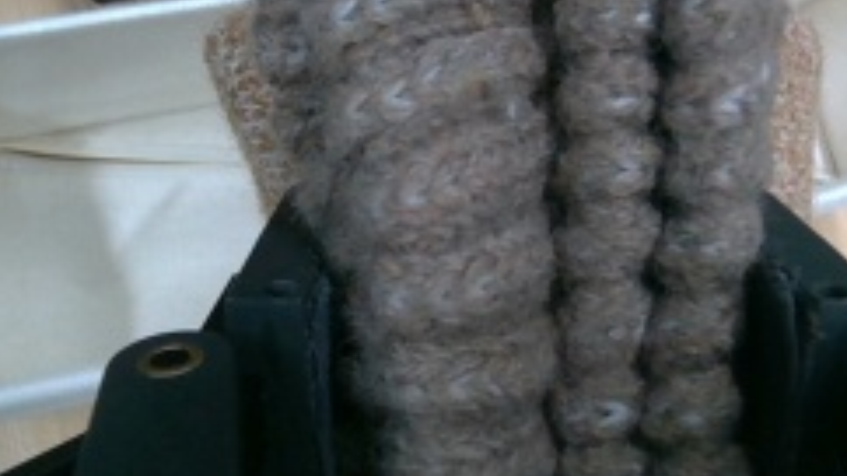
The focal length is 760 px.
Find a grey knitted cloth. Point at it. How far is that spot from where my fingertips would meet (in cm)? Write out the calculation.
Where the fingertips would meet: pixel (513, 222), depth ≈ 11.2 cm
Grey knitted cloth: pixel (512, 57), depth ≈ 8.0 cm
Forward = object depth − fingertip depth = 8.0 − 11.2 = -3.2 cm
Right of the fingertips ≈ -0.3 cm
Down from the fingertips ≈ -1.9 cm
Total distance = √(forward² + right² + down²) = √((-3.2)² + (-0.3)² + (-1.9)²) = 3.7 cm
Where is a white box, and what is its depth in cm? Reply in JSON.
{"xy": [36, 222], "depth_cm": 28.7}
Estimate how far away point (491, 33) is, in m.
0.080
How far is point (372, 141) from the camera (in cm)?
7.6
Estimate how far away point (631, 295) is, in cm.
8.0
